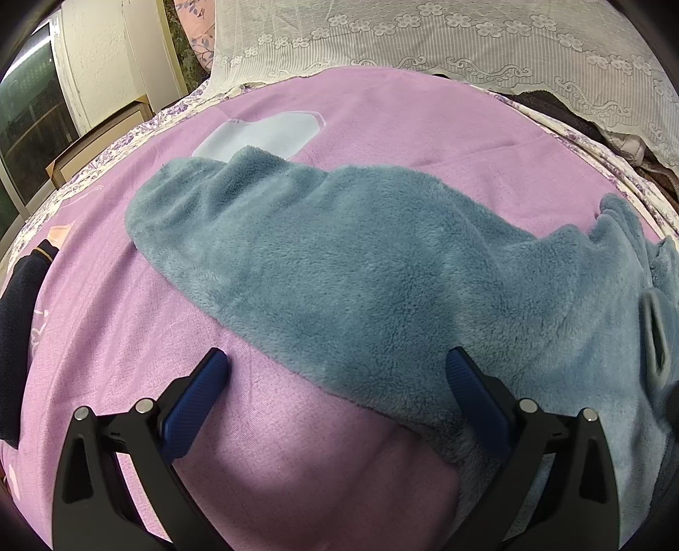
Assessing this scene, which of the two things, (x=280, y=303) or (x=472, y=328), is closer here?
(x=472, y=328)

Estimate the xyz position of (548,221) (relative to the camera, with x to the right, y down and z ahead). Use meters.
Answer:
(0.157, -0.043, 0.146)

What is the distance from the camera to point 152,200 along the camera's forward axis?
0.582 feet

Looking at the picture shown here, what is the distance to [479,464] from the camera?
0.07 metres

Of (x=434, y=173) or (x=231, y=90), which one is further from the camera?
(x=231, y=90)

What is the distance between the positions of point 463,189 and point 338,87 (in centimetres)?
33.8

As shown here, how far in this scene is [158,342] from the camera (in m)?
0.12

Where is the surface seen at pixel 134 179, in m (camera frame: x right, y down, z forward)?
(-0.283, -0.139, 0.263)

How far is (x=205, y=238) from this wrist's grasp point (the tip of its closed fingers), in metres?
0.10

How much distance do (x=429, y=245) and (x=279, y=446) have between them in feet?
0.34

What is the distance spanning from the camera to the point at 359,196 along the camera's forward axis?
0.14 m

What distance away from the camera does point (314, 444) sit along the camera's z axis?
0.277 ft

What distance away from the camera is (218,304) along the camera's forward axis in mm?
120

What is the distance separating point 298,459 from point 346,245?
0.311ft

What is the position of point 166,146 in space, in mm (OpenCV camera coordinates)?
(-279, -216, 319)

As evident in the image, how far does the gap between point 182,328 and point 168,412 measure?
0.225 feet

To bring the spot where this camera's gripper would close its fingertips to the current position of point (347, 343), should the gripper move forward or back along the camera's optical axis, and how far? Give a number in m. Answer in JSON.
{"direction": "back", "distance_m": 0.035}

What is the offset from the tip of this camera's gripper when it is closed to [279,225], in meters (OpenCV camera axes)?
(-0.031, -0.063, 0.005)

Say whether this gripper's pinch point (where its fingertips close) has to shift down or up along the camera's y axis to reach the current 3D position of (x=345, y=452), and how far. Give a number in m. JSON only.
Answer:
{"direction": "down", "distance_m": 0.030}

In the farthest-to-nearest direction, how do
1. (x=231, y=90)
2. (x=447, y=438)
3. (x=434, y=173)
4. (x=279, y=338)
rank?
(x=231, y=90), (x=434, y=173), (x=279, y=338), (x=447, y=438)

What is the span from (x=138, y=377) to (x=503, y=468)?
162mm

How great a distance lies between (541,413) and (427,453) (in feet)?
0.15

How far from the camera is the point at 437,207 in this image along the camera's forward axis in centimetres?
11.9

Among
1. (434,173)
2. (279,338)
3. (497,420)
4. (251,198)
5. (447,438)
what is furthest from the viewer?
(434,173)

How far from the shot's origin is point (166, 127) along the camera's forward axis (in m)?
0.43

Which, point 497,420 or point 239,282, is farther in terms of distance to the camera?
point 239,282

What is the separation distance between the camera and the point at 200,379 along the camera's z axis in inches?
3.25
